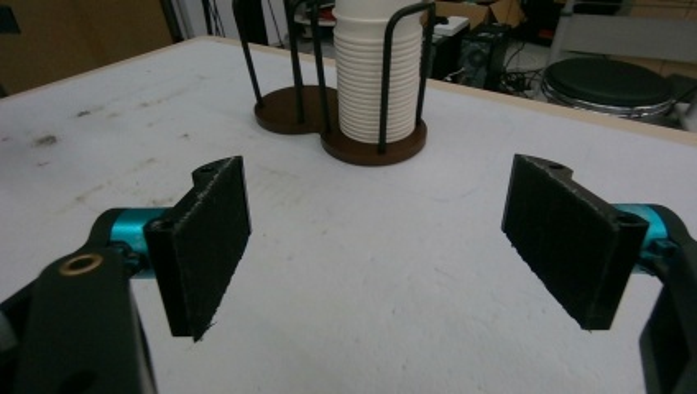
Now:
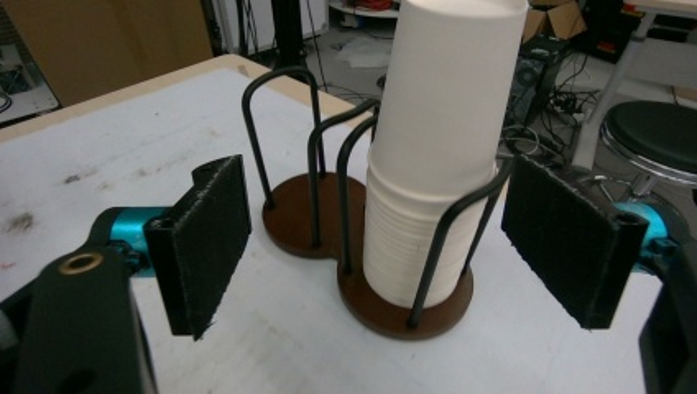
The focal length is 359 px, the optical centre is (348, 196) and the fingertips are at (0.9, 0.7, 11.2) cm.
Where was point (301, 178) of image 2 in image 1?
[285, 89]
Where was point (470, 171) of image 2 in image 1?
out of view
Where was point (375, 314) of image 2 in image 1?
[352, 150]
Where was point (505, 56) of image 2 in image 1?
out of view
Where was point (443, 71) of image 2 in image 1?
out of view
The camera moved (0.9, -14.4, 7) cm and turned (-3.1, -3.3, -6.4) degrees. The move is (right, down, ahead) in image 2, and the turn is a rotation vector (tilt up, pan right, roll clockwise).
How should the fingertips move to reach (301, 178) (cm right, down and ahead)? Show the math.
Match in image 1: (285, 89)
Lens distortion: small
Without the rotation = (285, 89) rotated by (3.1, 3.3, 6.4) degrees = (319, 63)
Parallax in y = 63 − 178 = -115 px
Pixels from centre = 63 − 196 = -133 px
Depth = (focal length × move down − pixels from centre × move ahead) ÷ parallax = (359 × (-14.4) − (-133) × 7) ÷ (-115) = (-5169.6 − (-931)) ÷ (-115) = -4238.6 ÷ (-115) = 36.9 cm
Right of the camera = (x − centre x) × depth ÷ focal length = (301 − 348) × 36.9 ÷ 359 = -4.8 cm
Down from the camera = (y − centre y) × depth ÷ focal length = (178 − 196) × 36.9 ÷ 359 = -1.9 cm
From the fingertips = (right, down, depth) − fingertips = (-4.8, -1.9, 36.9) − (0.9, 0.7, 11.2) = (-5.7, -2.6, 25.7) cm
Between the fingers? no
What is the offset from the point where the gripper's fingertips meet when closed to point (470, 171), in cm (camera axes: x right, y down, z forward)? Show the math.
Match in image 1: out of view, so can't triangulate
Depth ≈ 18.2 cm
Right of the camera = (x − centre x) × depth ÷ focal length = (470 − 348) × 18.2 ÷ 359 = 6.2 cm
Down from the camera = (y − centre y) × depth ÷ focal length = (171 − 196) × 18.2 ÷ 359 = -1.3 cm
From the fingertips = (right, down, depth) − fingertips = (6.2, -1.3, 18.2) − (0.9, 0.7, 11.2) = (5.3, -2.0, 7.0) cm
Between the fingers? no
